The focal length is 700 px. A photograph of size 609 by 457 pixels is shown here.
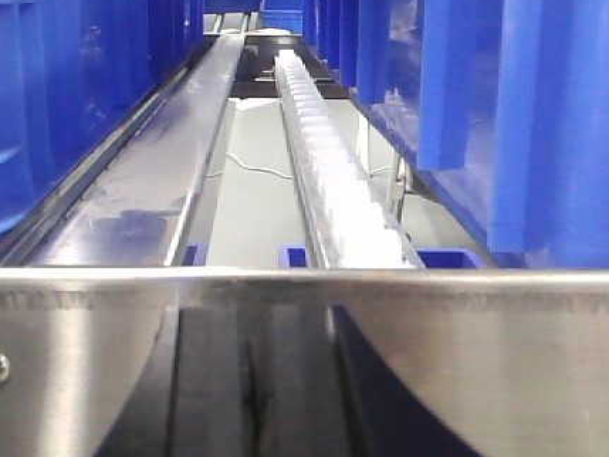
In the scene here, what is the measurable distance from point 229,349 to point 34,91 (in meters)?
0.21

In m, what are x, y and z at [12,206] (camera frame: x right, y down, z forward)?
(-0.111, -0.008, 0.259)

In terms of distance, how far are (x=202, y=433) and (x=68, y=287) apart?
118mm

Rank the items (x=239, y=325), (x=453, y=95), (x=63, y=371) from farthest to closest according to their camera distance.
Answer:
1. (x=453, y=95)
2. (x=63, y=371)
3. (x=239, y=325)

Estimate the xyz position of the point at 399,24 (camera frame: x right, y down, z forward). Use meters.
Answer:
(0.053, -0.113, 0.387)

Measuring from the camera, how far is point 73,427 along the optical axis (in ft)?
0.65

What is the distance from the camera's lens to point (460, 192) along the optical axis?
306 mm

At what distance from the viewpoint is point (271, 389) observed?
9.2 centimetres

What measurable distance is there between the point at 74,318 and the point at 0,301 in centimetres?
2.1

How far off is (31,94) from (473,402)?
197 millimetres

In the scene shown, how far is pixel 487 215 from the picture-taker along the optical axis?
0.853ft

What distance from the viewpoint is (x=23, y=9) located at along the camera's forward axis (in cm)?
25.8

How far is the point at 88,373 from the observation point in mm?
192

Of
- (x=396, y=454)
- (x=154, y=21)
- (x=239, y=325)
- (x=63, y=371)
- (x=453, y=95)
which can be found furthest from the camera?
(x=154, y=21)

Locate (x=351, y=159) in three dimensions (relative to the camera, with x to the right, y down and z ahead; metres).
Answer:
(0.027, -0.040, 0.405)

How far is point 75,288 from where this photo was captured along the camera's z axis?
0.624 ft

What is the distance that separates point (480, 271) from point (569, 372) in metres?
0.04

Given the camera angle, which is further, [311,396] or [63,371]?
[63,371]

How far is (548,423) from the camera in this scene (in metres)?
0.20

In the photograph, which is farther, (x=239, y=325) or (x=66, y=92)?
(x=66, y=92)

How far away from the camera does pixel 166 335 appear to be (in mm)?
100

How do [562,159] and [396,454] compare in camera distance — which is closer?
[396,454]

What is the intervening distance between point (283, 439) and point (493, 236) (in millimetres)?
174
